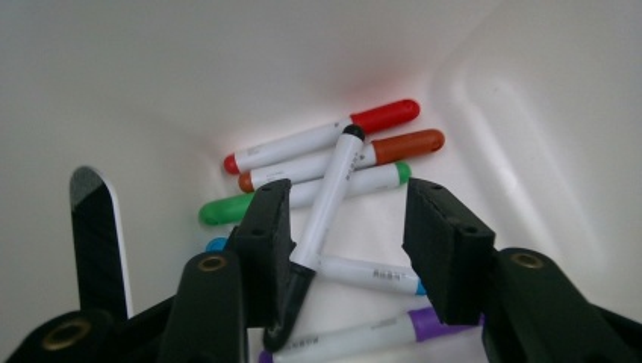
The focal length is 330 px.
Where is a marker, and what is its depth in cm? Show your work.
Pixel: (386, 117)
Endpoints: (224, 167), (419, 105)
Span in the image = sqrt((419 - 224)^2 + (167 - 105)^2) = 205 px
True span ≈ 13.5 cm
Distance = focal length * true span / span in the image = 330 * 13.5 / 205 = 21.7 cm
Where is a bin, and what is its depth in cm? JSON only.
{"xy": [150, 85], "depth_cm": 15.3}
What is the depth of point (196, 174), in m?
0.20
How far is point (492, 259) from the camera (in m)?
0.07
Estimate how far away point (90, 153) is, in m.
0.13
